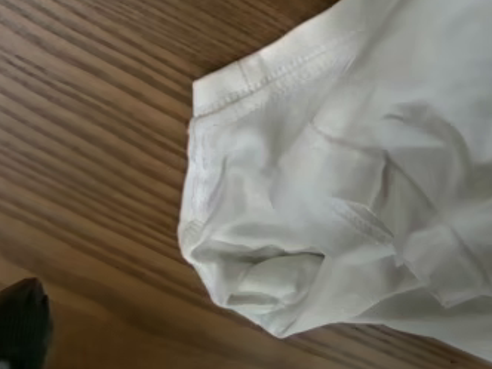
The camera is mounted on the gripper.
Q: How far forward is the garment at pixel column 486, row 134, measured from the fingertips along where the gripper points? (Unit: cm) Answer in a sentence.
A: Ignoring sideways offset, the garment at pixel column 486, row 134 is ahead of the fingertips along the gripper's axis by 10.2 cm.
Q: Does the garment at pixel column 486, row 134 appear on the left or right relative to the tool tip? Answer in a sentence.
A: In the photo, the garment at pixel column 486, row 134 is found to the right of the gripper.
